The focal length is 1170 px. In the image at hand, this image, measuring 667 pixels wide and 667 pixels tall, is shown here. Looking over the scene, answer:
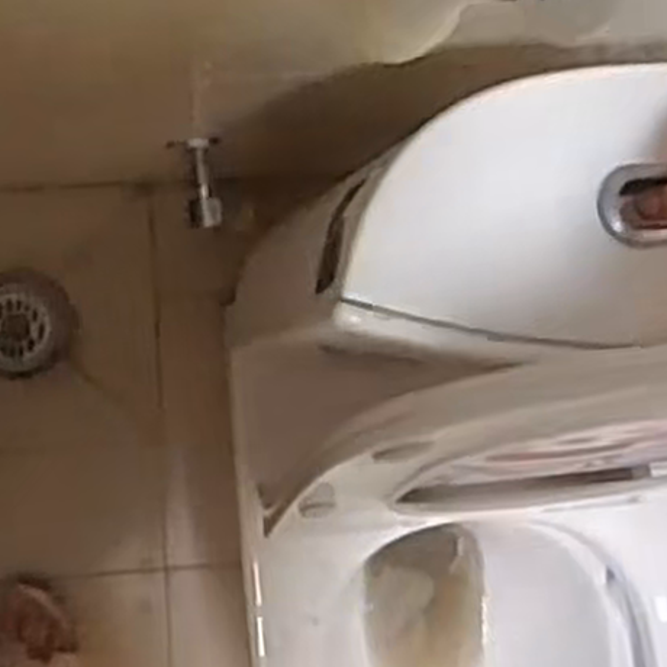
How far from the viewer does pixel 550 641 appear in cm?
116.3

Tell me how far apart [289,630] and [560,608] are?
1.036ft

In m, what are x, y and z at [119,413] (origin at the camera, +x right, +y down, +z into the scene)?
(-0.240, 0.089, 1.303)

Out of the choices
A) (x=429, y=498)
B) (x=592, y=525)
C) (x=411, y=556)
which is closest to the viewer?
(x=429, y=498)

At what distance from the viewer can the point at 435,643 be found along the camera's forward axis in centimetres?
114.6

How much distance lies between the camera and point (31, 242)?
125.8 cm

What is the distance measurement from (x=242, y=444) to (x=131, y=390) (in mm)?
395

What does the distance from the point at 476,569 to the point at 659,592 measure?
0.596 feet

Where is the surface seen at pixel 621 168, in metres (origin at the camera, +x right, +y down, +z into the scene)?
(0.145, -0.085, 0.606)

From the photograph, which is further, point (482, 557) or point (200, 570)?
point (200, 570)

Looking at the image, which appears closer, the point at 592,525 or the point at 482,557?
the point at 592,525

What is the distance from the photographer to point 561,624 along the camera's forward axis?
3.820 ft

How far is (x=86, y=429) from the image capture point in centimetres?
130.0

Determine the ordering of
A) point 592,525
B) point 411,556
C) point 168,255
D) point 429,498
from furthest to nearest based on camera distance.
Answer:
1. point 168,255
2. point 411,556
3. point 592,525
4. point 429,498

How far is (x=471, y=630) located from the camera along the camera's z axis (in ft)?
3.788

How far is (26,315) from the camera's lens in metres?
1.263

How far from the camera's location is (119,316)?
1290 millimetres

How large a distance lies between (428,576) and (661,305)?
574 mm

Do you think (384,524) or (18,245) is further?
(18,245)

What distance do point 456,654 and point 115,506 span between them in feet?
1.329

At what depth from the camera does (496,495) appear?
935mm

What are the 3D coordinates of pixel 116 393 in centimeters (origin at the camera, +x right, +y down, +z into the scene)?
(-24.3, 6.6, 129.9)

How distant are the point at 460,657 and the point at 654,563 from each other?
0.216 m
